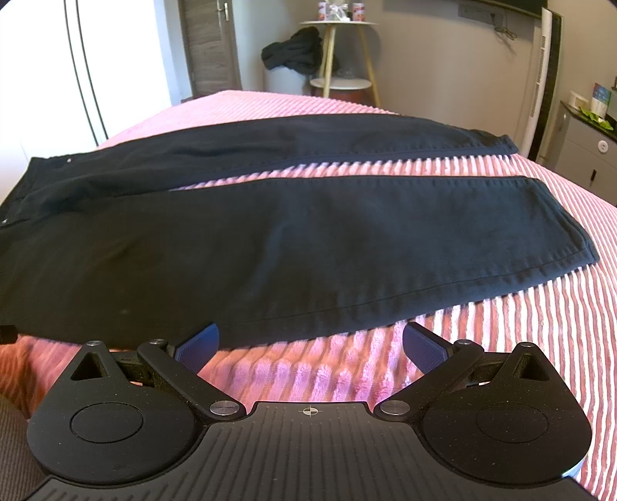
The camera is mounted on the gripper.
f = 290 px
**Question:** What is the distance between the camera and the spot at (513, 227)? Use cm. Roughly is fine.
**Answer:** 24 cm.

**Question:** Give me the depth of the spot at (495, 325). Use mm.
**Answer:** 175 mm.

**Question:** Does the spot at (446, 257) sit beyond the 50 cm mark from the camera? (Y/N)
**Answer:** N.

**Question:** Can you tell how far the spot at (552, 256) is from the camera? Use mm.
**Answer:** 209 mm.

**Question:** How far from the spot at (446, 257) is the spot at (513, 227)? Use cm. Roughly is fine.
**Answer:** 10 cm.

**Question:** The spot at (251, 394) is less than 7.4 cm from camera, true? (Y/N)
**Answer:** N.

